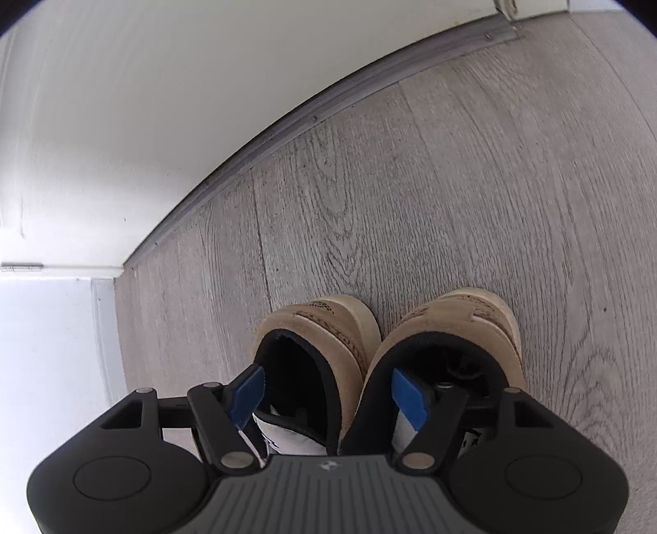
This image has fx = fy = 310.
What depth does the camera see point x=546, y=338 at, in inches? Around 6.7 inches
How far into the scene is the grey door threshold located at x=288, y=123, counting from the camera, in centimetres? Around 29.0 centimetres
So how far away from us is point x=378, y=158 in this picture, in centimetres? Around 24.2 centimetres
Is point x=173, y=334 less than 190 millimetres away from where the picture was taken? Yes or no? No
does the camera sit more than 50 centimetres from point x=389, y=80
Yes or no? No
